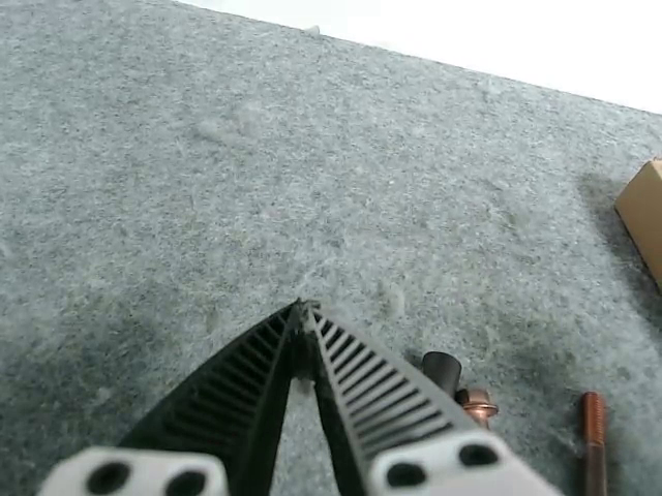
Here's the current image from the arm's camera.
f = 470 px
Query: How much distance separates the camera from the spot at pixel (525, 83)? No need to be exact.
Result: 17 in
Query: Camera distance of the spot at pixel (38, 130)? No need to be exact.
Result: 10 in
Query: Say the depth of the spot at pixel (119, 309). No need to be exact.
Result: 8 in
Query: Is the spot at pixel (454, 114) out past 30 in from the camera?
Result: Nope
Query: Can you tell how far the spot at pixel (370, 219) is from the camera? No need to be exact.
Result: 11 in
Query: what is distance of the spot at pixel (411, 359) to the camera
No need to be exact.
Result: 8 in
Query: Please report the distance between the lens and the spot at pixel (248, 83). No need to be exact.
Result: 13 in
